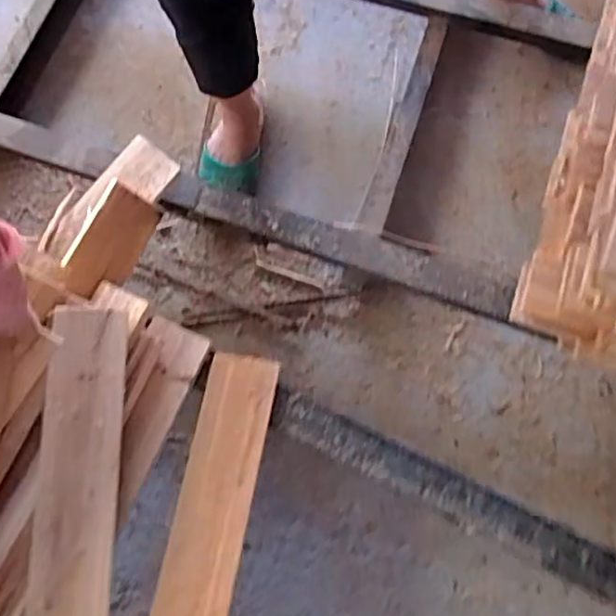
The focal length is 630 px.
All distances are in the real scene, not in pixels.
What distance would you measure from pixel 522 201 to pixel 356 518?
0.53 m

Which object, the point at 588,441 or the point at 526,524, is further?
the point at 588,441

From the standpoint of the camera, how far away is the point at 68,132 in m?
1.03

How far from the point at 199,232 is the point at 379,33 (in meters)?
0.47

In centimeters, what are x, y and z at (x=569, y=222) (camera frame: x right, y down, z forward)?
(31.2, -11.1, 74.8)

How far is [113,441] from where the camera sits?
0.73 meters

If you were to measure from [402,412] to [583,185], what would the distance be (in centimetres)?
40.7

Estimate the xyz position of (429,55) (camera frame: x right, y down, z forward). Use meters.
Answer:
(0.202, -0.426, 0.983)

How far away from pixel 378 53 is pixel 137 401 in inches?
27.40

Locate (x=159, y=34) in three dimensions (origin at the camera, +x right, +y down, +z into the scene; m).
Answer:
(-0.273, -0.503, 1.067)

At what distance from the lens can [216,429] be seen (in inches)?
30.47

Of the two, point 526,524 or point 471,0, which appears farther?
point 471,0

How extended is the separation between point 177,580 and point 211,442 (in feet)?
0.46

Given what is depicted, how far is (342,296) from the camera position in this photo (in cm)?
98.2

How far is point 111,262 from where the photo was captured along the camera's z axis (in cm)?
80.9

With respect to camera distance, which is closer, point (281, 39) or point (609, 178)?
point (609, 178)

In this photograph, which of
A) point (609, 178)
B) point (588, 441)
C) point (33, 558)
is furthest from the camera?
point (588, 441)

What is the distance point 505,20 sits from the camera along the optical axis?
0.93 meters

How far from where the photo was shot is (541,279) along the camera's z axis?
760 millimetres

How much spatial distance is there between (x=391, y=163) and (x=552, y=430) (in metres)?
0.45

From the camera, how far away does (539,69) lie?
102.8 cm

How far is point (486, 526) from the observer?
754mm

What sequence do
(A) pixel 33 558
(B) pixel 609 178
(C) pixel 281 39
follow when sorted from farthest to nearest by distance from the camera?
(C) pixel 281 39
(A) pixel 33 558
(B) pixel 609 178
